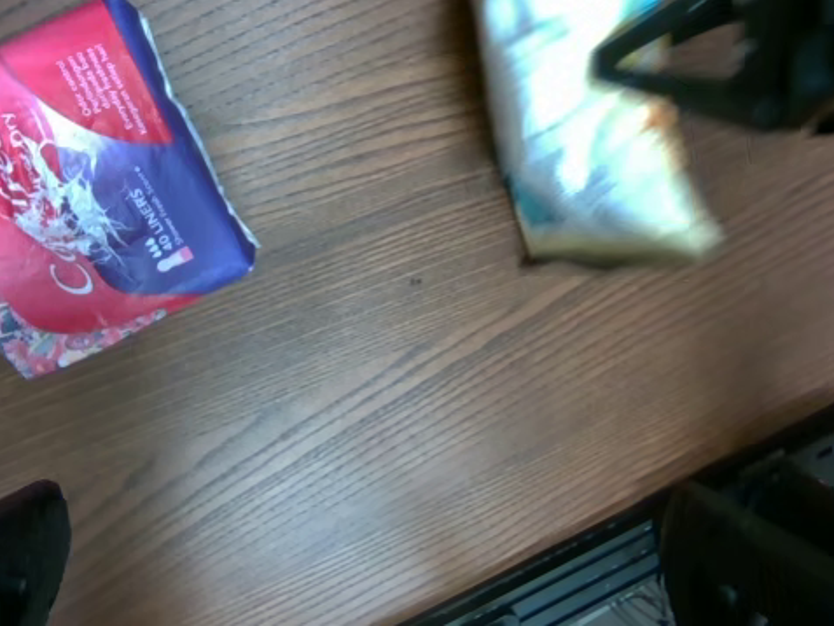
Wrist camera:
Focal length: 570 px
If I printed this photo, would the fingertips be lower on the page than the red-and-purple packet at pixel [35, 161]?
Yes.

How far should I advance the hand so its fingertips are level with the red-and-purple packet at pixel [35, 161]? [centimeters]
The red-and-purple packet at pixel [35, 161] is 16.3cm ahead.

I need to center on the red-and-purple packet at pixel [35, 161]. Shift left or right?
left

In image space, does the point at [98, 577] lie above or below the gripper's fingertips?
In the picture, the point at [98, 577] is below the gripper's fingertips.

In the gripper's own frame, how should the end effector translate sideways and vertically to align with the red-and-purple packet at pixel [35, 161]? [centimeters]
Move 13.0cm to the left and 2.6cm up.

